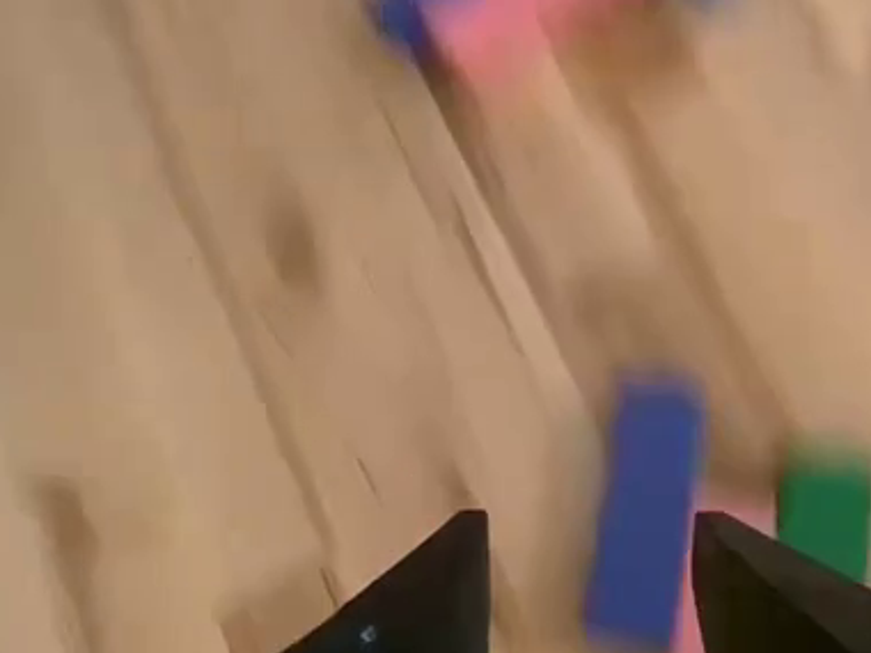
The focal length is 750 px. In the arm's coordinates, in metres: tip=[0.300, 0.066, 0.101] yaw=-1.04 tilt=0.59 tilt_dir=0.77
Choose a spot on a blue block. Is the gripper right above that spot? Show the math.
Blue block: pixel (642, 509)
Spot straight below the gripper: (635, 554)
Gap right in the image: about 0.003 m
Gap up in the image: about 0.012 m
Image right, in the arm's axes = (cos(yaw), sin(yaw)) = (cos(-1.04), sin(-1.04)) = (0.506, -0.862)
Image up, in the arm's axes = (-sin(yaw), cos(yaw)) = (0.862, 0.506)
Move = gap right * image right + gap up * image up = 0.003 * (0.506, -0.862) + 0.012 * (0.862, 0.506) = (0.012, 0.003) m
New position = tip + move = (0.300, 0.066) + (0.012, 0.003) = (0.312, 0.069) m
Distance to move = sqrt(0.012^2 + 0.003^2) = 0.012 m
Lined up (within 0.02 m)? 0.012 < 0.02, so yes
